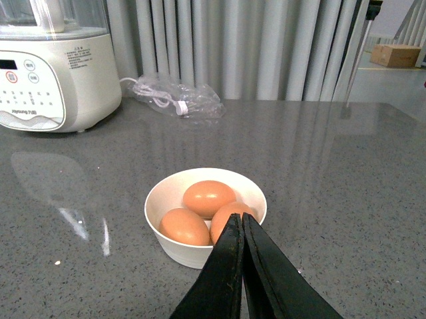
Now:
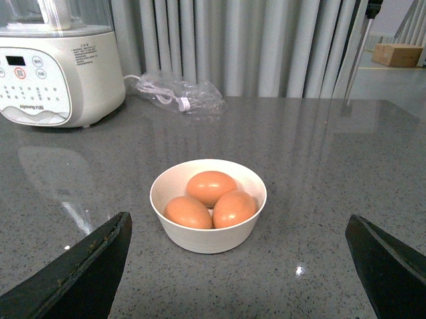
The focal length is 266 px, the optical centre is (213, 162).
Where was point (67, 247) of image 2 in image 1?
[58, 262]
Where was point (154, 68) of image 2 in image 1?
[151, 70]
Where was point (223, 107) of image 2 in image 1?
[222, 110]
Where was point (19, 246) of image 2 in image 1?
[7, 262]
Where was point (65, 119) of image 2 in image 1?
[59, 124]
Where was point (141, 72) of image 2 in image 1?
[138, 75]
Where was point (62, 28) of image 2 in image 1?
[55, 31]
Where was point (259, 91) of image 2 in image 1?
[258, 94]
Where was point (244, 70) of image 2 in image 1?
[243, 72]
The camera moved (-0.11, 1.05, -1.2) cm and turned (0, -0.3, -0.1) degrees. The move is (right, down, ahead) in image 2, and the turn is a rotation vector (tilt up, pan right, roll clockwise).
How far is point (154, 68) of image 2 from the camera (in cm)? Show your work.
Match in image 1: (151, 70)
Lens distortion: small
With the camera's turn undone = (151, 70) rotated by (0, 0.3, 0.1) degrees = (153, 70)
Shift in y = 70 - 68 = 2 px, too small to triangulate
Depth by eye ≈ 68.8 cm
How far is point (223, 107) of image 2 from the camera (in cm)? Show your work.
Match in image 1: (222, 110)
Lens distortion: small
With the camera's turn undone = (222, 110) rotated by (0, 0.3, 0.1) degrees = (223, 110)
Shift in y = 110 - 107 = 3 px, too small to triangulate
Depth by eye ≈ 62.1 cm
